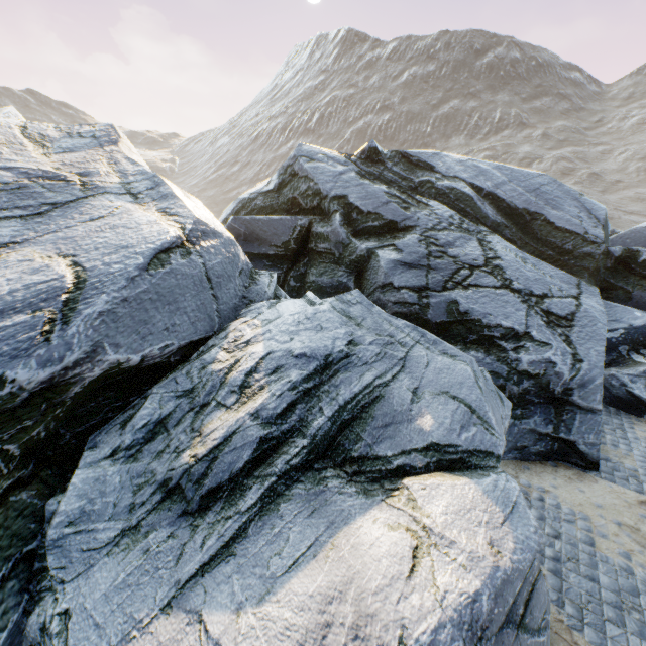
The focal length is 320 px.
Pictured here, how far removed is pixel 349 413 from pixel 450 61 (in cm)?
9701

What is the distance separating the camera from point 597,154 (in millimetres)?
52000

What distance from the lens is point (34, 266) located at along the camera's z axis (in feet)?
17.0

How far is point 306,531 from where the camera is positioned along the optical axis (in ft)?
12.0

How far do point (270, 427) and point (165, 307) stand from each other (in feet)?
9.17

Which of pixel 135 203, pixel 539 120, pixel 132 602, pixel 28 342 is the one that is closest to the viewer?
pixel 132 602

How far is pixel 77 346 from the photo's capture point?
13.7ft

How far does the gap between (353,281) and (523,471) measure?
248 inches

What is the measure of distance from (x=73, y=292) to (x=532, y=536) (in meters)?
6.61

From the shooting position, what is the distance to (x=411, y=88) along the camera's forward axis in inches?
2923

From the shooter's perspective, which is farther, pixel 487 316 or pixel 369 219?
pixel 369 219

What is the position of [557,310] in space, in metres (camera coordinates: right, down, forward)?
(5.97, -0.32, 8.22)

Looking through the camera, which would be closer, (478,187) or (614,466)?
(614,466)

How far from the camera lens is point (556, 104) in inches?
2633

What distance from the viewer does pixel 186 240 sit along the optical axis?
21.1 feet

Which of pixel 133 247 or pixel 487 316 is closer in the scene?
pixel 133 247

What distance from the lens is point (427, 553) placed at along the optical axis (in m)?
3.32

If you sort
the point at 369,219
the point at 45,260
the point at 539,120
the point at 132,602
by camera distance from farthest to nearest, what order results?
the point at 539,120 → the point at 369,219 → the point at 45,260 → the point at 132,602

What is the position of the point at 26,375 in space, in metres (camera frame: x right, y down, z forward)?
(-3.48, 0.62, 3.79)

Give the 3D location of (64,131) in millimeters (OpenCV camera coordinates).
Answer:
(-7502, -5543, 9359)

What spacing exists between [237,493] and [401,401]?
267 centimetres

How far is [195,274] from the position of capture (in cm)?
627

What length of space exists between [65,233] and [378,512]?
7.04 metres
